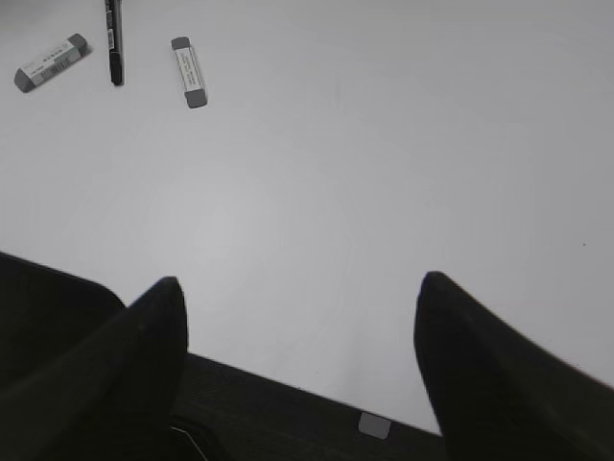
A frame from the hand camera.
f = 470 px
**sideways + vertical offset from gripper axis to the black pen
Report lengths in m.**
left 0.149 and up 0.022

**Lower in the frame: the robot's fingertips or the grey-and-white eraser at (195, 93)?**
the robot's fingertips

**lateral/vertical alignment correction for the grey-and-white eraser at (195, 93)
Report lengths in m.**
left 0.081 and up 0.004

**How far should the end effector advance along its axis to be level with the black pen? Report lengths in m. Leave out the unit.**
0.304

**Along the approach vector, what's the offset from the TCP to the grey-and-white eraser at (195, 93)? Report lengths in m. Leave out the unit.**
0.284

